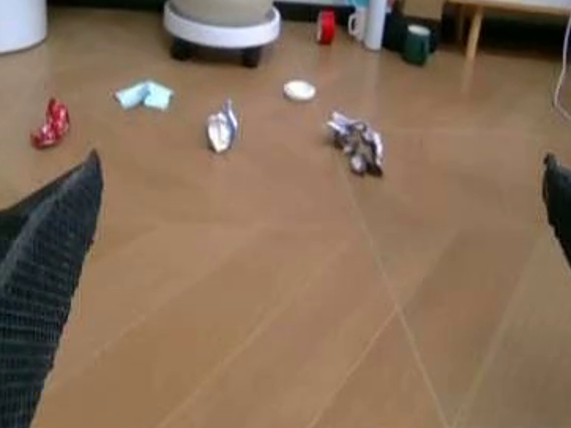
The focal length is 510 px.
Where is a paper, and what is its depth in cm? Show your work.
Position in the image: (147, 92)
Endpoints: (115, 93), (172, 96)
Size in the image = sqrt((172 - 115)**2 + (96 - 93)**2) = 57 px
True size ~ 15.7 cm
Distance from the camera = focal length * true size / size in the image = 510 * 15.7 / 57 = 140.5 cm
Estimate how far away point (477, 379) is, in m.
0.762
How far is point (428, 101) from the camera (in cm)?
158.5
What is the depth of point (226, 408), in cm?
68.6
